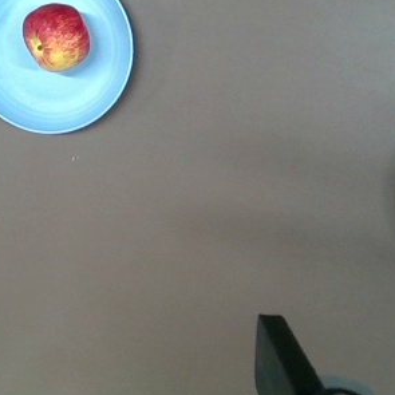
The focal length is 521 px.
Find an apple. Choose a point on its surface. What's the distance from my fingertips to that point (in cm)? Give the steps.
Where the fingertips would meet: pixel (104, 345), depth ≈ 16.4 cm
Apple: pixel (58, 38), depth ≈ 54.9 cm
Ahead = object depth − fingertip depth = 54.9 − 16.4 = 38.5 cm
Right of the fingertips ≈ -7.3 cm
Down from the fingertips ≈ -18.0 cm
Total distance = √(ahead² + right² + down²) = √(38.5² + (-7.3)² + (-18.0)²) = 43.1 cm
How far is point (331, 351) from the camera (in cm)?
68.4
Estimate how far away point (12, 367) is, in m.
0.708
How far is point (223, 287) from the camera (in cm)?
67.4
